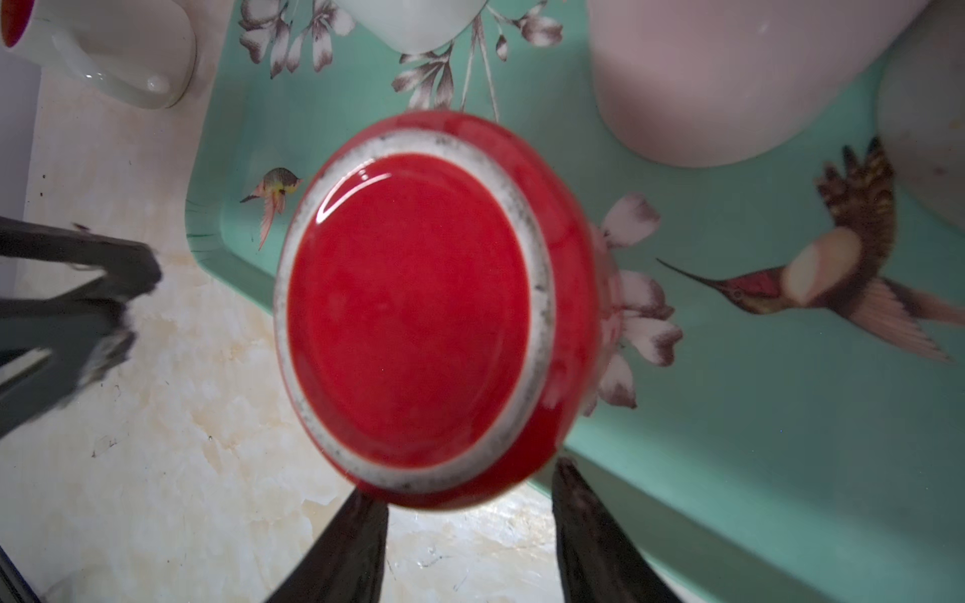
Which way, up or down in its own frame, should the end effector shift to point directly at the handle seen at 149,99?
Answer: Up
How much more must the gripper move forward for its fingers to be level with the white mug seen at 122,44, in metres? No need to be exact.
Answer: Approximately 0.22 metres
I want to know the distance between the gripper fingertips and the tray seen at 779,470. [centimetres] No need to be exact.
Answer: Approximately 10 centimetres
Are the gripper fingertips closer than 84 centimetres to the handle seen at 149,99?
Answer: Yes
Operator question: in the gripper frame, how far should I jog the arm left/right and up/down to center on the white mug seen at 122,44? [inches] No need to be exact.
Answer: Left 10 inches / up 5 inches
